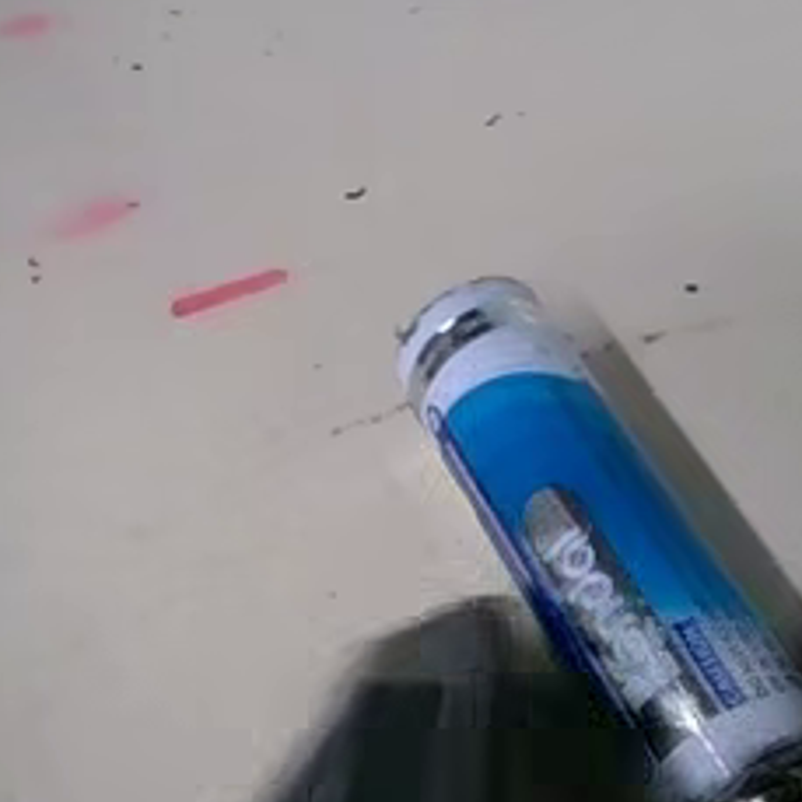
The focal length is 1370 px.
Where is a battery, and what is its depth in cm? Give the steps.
Position in the image: (639, 604)
Opposite edges: (531, 604), (680, 511)
Apparent span = √((680 - 531)² + (604 - 511)²) = 176 px
Actual span ≈ 1.2 cm
Depth = focal length · actual span / apparent span = 1370 · 1.2 / 176 = 9.3 cm
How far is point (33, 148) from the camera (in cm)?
14.2
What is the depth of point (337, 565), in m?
0.109
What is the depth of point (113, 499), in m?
0.114
